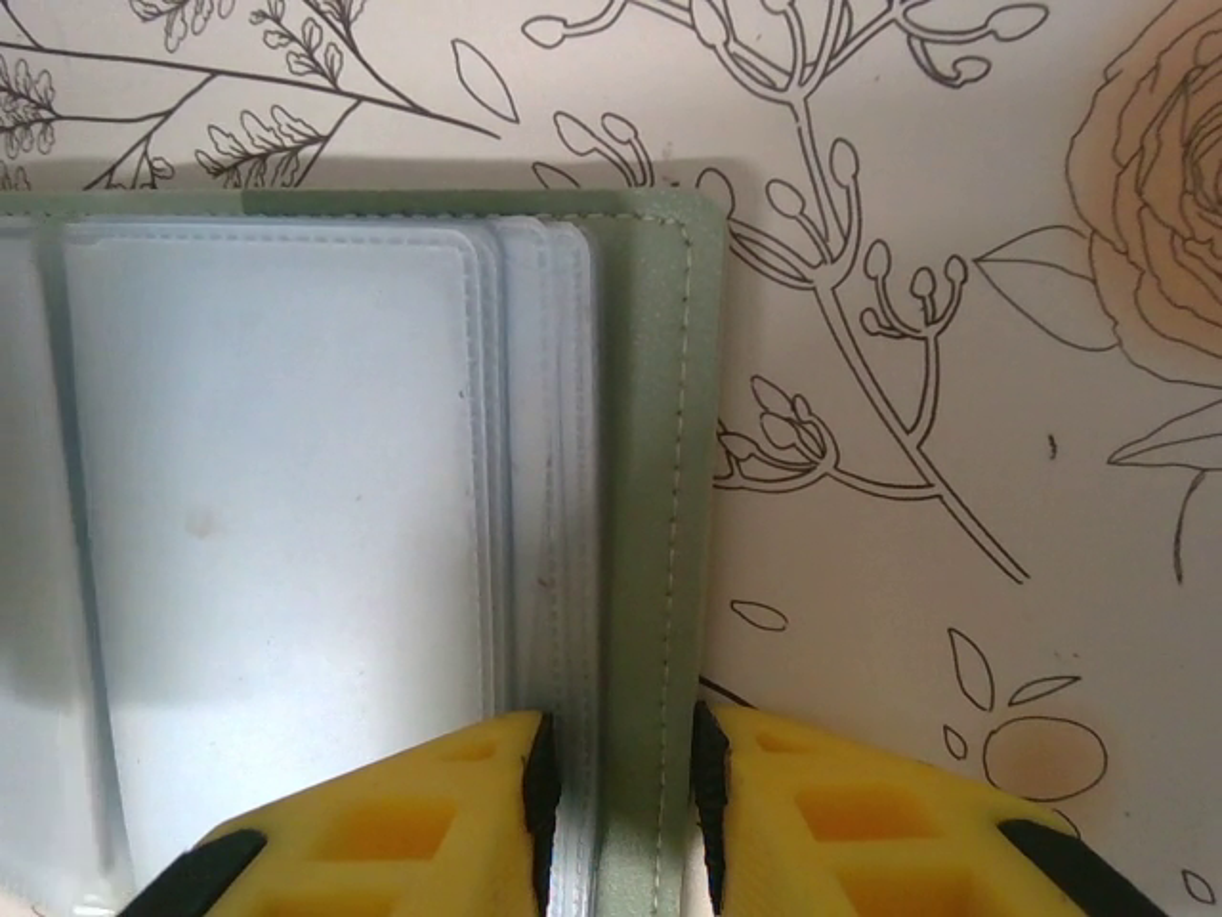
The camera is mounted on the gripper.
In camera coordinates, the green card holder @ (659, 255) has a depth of 3.1 in.
